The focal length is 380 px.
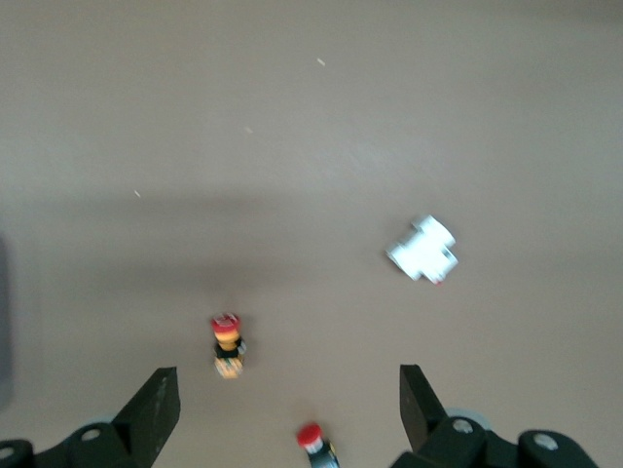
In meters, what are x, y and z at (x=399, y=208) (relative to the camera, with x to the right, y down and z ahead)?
(0.118, -0.038, 0.517)

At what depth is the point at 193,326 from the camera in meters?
0.520

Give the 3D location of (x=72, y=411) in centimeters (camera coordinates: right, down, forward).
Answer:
(-33.9, 24.8, 52.4)

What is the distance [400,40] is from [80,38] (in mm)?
401

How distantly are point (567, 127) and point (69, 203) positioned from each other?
67.8cm

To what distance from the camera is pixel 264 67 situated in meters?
0.480

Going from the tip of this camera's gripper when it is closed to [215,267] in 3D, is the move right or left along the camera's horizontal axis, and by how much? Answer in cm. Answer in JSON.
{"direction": "left", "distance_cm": 12.2}

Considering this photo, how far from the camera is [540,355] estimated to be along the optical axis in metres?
0.564

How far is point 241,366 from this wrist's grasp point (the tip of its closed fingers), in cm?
37.8

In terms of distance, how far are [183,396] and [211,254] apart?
0.210 m

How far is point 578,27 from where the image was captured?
0.499 m

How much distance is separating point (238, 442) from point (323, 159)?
426 millimetres

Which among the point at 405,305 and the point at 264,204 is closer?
the point at 264,204

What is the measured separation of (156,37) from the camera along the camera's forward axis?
1.526 ft

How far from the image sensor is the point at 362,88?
1.613 feet

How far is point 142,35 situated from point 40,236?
0.289 metres

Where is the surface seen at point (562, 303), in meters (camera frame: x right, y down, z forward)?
(0.369, 0.101, 0.555)

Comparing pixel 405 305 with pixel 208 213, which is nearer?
pixel 208 213

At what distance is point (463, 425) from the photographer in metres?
0.103

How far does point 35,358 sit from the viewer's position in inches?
20.05

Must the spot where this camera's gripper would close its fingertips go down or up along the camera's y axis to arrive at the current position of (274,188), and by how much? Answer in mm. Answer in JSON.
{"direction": "up", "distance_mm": 122}

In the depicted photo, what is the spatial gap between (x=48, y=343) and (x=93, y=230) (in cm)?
17.1

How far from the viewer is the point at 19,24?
45.2 cm

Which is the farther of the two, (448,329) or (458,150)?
(448,329)

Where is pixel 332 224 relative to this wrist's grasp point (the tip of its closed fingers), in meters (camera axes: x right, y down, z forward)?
(0.036, -0.074, 0.350)
